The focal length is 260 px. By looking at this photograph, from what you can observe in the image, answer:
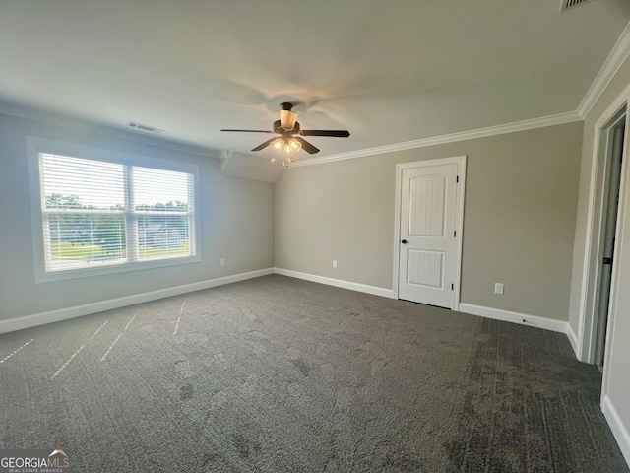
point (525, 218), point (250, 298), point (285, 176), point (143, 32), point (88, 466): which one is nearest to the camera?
point (88, 466)

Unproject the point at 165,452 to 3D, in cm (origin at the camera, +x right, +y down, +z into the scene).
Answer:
(-82, 119, 142)

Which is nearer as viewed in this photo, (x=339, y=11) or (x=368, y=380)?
(x=339, y=11)

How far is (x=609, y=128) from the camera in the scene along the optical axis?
2188mm

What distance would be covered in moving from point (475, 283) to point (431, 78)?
8.62ft

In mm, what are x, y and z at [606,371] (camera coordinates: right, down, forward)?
(1974, 916, 1747)

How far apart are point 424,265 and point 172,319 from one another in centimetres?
353

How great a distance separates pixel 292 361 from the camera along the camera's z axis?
2.34 m

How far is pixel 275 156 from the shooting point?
492cm

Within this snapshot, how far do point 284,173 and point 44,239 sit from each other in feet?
12.5

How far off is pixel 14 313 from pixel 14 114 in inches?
86.2

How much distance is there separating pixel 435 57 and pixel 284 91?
1.24 metres

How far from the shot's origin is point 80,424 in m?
1.60

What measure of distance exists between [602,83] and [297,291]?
4.18 meters

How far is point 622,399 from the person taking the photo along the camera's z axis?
1.50m

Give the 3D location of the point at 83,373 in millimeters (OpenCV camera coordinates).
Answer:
(-1904, 1128, 2121)

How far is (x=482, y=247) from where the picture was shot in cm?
339

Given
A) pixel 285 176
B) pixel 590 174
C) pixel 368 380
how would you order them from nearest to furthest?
pixel 368 380 → pixel 590 174 → pixel 285 176

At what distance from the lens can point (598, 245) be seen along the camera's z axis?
226cm

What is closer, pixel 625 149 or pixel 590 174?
pixel 625 149

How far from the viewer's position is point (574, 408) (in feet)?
5.81

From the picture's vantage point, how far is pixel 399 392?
6.33 feet

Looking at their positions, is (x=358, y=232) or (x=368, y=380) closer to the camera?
(x=368, y=380)
